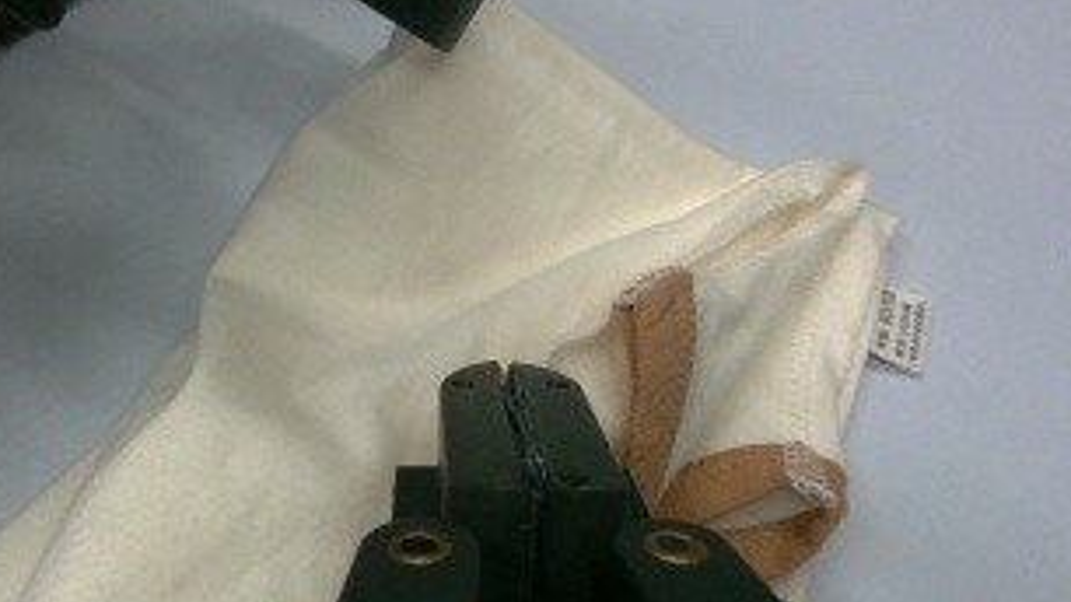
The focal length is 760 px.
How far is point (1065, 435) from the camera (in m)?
0.145
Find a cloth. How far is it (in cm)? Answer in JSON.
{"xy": [435, 278], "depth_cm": 16.2}
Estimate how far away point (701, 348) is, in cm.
14.1
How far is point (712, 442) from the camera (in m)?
0.131
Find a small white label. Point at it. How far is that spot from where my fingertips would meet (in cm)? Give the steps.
Where the fingertips would meet: at (499, 438), depth ≈ 11.2 cm
Small white label: at (901, 334), depth ≈ 15.7 cm
Forward = object depth − fingertip depth = 15.7 − 11.2 = 4.5 cm
Right of the fingertips ≈ 8.8 cm
Down from the fingertips ≈ -1.8 cm
Straight-line distance = √(forward² + right² + down²) = √(4.5² + 8.8² + (-1.8)²) = 10.0 cm
